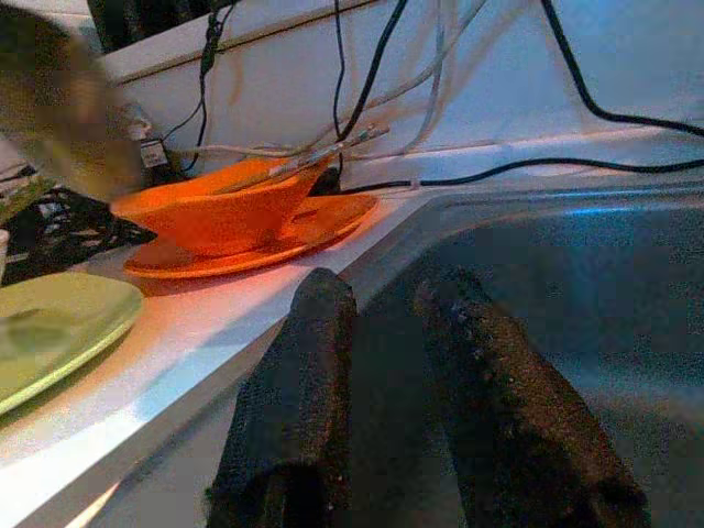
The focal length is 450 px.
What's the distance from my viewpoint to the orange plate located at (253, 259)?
33.9cm.
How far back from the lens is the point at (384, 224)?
38.4cm.
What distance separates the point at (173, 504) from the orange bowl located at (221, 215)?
21.4cm.
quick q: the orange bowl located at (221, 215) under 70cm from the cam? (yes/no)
Yes.
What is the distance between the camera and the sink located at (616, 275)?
32.6cm.
